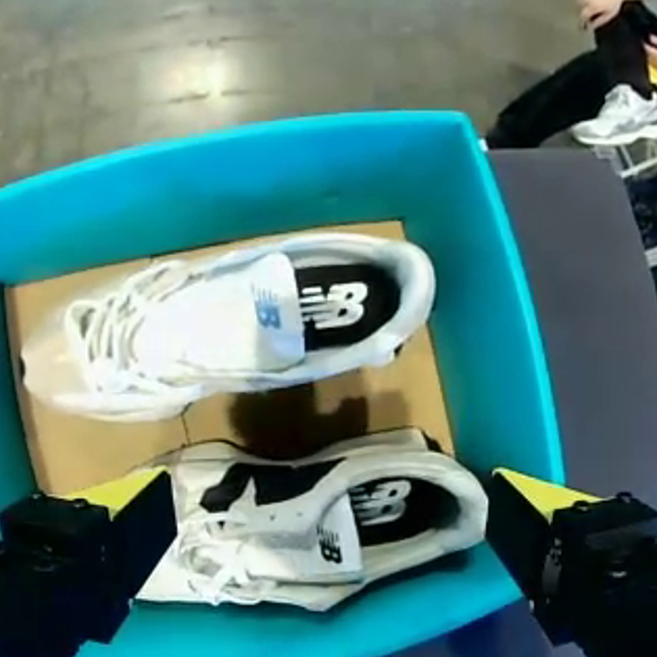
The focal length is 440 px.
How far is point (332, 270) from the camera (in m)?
0.303
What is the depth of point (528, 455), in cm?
24.3
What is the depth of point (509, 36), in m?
1.448
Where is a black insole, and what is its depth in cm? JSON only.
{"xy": [349, 299], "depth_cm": 30.3}
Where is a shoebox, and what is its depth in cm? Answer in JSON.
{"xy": [255, 180], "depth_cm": 26.0}
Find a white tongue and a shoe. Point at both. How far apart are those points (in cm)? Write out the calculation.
White tongue: at (236, 320), depth: about 23.8 cm
Shoe: at (297, 309), depth: about 23.7 cm
Difference across the image: about 3.4 cm
Depth difference = 23.8 - 23.7 = 0.1 cm
Straight-line distance = sqrt(difference across the image^2 + depth difference^2) = sqrt(3.4^2 + 0.1^2) = 3.4 cm
